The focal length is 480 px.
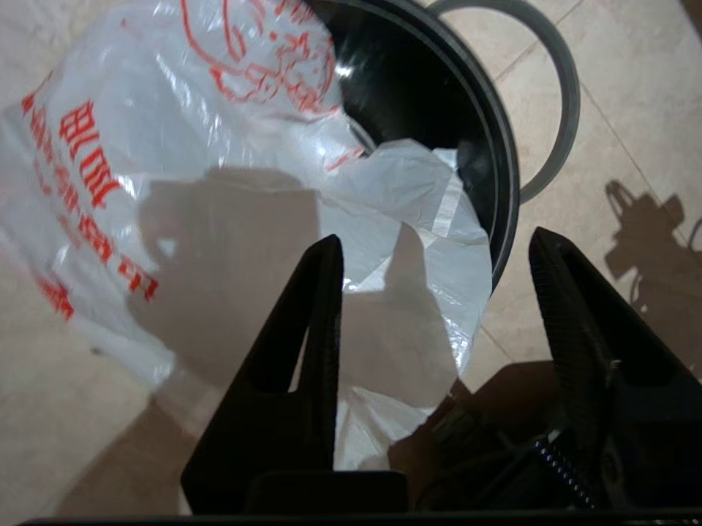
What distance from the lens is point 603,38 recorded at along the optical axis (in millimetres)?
573

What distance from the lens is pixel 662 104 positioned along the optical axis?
601 mm

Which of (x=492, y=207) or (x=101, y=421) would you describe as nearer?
(x=492, y=207)

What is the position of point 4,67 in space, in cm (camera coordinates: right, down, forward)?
(-31.6, -18.0, 47.1)

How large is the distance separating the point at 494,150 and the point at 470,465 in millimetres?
350

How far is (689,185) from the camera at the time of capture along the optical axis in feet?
2.059

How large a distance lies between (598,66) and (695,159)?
20.1 cm

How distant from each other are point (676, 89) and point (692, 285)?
0.277 m

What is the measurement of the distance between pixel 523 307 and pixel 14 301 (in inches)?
23.00

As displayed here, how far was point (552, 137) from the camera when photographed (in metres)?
0.584

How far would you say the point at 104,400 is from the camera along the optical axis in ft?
1.818

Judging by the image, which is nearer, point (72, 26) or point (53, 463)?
point (72, 26)

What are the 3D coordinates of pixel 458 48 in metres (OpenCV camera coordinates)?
(0.068, -0.135, 0.298)

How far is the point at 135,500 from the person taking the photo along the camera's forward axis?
57.8 centimetres

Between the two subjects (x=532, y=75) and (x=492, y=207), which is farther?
(x=532, y=75)

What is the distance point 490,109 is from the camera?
30.6 cm

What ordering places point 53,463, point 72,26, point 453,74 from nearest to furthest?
point 453,74, point 72,26, point 53,463

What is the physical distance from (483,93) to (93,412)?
1.721 feet

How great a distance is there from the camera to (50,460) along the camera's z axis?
1.818 ft

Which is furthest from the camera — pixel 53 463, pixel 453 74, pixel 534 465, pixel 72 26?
pixel 53 463

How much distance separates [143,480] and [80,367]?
15.2 centimetres

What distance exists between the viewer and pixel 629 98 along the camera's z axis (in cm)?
59.2

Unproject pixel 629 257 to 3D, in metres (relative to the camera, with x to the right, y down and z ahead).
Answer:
(0.385, -0.008, 0.631)
